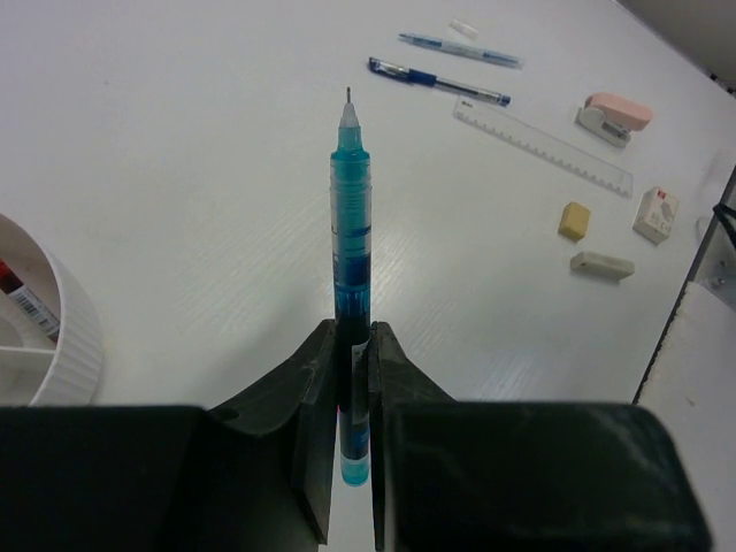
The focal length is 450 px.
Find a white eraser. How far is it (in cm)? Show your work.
Position in the image: (602, 265)
Edge pixels: (570, 259), (633, 274)
Size in the image = √((633 − 570)² + (274 − 259)²) = 65 px
Real size ≈ 5.8 cm
Depth = focal length × real size ÷ size in the image = 450 × 5.8 ÷ 65 = 40.2 cm
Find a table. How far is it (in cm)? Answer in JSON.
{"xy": [173, 151], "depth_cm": 35.8}
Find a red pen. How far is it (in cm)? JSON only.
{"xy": [27, 297], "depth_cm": 23.5}
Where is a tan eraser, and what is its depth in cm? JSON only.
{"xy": [573, 219], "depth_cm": 42.5}
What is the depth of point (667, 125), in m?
0.53
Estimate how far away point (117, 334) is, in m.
0.30
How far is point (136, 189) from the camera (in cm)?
33.9
